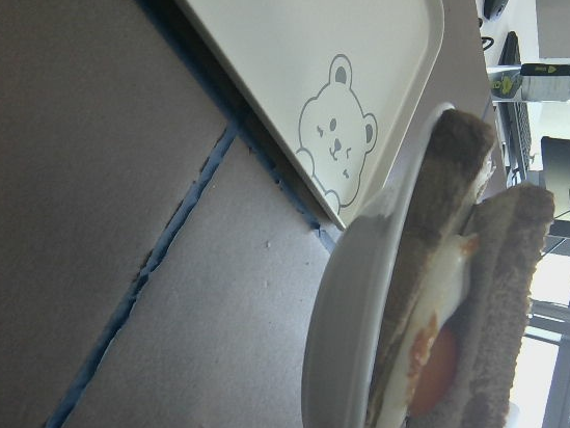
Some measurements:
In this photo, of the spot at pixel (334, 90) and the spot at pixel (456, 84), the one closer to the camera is the spot at pixel (334, 90).
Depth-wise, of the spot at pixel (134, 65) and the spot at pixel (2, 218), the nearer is the spot at pixel (2, 218).
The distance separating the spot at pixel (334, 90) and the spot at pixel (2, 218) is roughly 25.5 cm.
